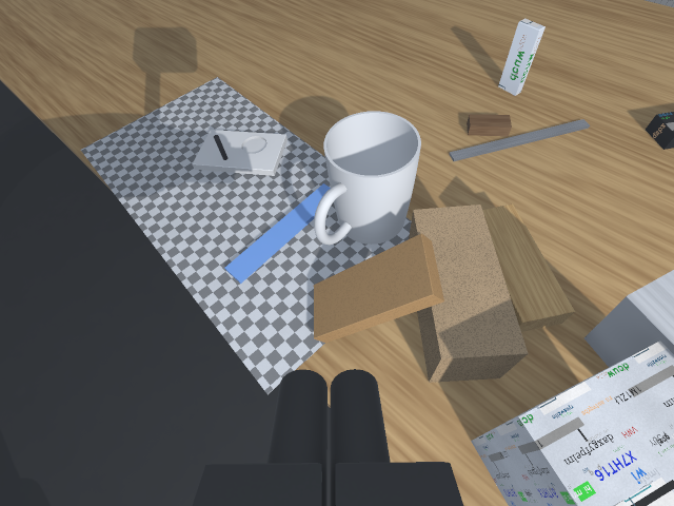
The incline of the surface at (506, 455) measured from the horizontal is 90°.
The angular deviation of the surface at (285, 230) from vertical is 89°.
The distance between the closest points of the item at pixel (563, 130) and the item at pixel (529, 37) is 3 inches.
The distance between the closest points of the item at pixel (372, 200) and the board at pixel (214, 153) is 4 inches.
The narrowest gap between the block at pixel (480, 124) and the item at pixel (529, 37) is 2 inches.
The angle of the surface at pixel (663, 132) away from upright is 1°.
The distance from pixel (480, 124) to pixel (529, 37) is 4 inches.
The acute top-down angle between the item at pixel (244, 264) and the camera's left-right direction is 48°.
